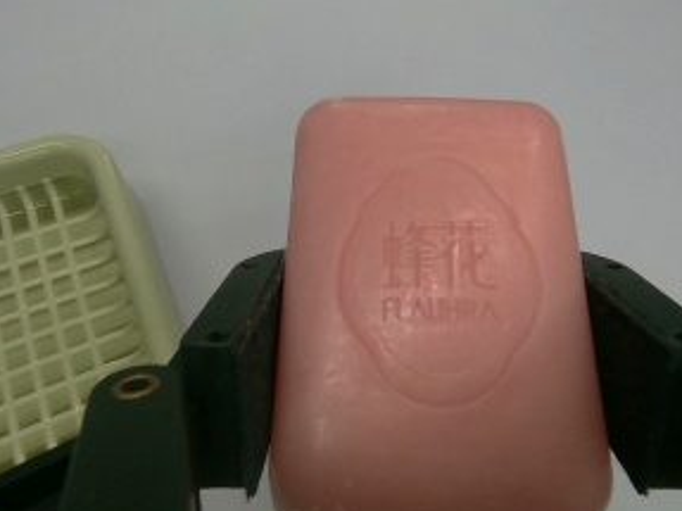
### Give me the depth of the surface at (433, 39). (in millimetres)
271 mm

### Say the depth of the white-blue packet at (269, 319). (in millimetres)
I don't see any white-blue packet in this image.

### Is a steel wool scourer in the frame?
No

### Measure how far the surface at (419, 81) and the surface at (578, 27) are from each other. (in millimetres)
106 mm

